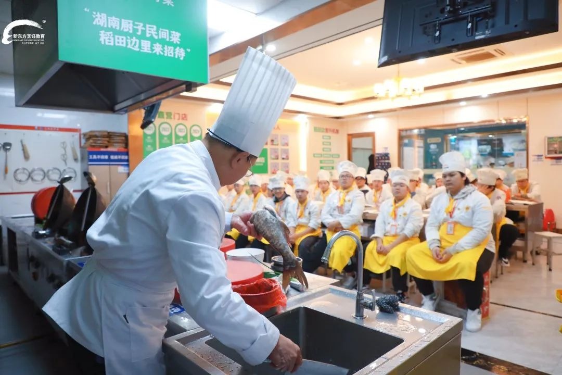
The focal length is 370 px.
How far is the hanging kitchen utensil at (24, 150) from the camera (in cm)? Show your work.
Edges: (22, 139), (27, 161)
Real size: about 34.0 cm
Apparent size = sqrt((27 - 22)^2 + (161 - 139)^2) = 23 px
Distance from the camera = focal length * real size / apparent size = 370 * 34.0 / 23 = 547.0 cm
